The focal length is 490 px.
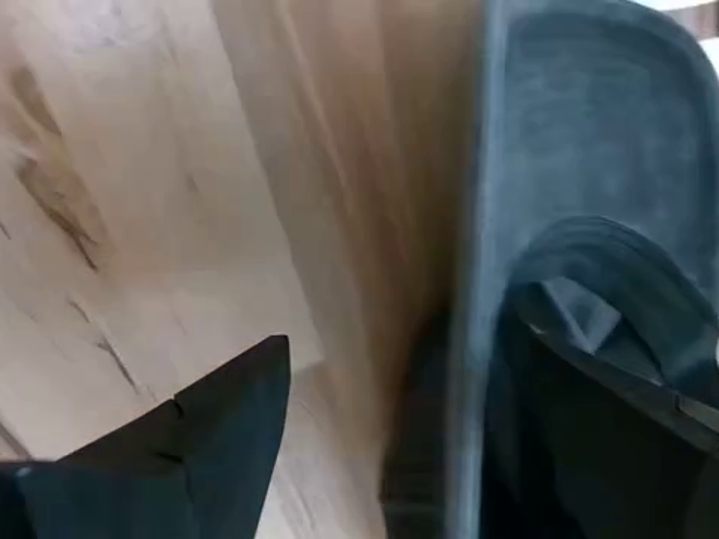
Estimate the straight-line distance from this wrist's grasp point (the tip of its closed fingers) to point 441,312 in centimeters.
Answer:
6.8

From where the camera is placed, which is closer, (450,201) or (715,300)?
(450,201)

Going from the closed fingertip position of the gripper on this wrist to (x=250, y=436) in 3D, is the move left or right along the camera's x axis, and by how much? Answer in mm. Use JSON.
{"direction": "left", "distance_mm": 31}

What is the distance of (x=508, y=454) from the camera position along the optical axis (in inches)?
6.86

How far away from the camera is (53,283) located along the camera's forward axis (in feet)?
0.40

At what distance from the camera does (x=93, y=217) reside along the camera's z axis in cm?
12.2

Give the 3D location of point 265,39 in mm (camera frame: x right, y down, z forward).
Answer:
(-24, -60, 126)

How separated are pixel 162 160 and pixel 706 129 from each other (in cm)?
18.8

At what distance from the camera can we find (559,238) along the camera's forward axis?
0.17 meters

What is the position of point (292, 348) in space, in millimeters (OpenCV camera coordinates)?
(-21, 25, 156)

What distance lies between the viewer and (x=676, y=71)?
0.550 feet

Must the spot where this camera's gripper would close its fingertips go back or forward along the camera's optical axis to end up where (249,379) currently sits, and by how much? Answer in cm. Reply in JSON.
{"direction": "back", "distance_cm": 2.8}

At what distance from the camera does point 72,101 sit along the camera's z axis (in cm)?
11.3

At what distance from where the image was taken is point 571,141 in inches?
6.36

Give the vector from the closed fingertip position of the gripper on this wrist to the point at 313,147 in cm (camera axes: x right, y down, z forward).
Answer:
(-2.6, -5.4, 3.0)

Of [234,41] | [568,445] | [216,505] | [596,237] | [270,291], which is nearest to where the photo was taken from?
[216,505]

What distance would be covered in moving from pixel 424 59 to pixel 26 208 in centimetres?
11.4

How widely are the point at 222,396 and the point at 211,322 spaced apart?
7.2cm

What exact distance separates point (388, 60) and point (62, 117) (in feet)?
0.28

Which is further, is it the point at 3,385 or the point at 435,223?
the point at 435,223

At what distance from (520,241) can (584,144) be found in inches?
1.59

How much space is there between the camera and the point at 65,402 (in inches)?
5.23

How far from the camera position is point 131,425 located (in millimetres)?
65

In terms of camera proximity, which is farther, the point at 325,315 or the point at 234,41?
the point at 325,315

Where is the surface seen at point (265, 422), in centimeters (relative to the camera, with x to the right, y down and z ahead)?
(-1.7, 2.8, 8.7)

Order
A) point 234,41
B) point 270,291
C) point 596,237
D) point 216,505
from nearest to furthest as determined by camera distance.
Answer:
point 216,505
point 234,41
point 270,291
point 596,237

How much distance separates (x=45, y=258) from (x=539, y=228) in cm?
14.7
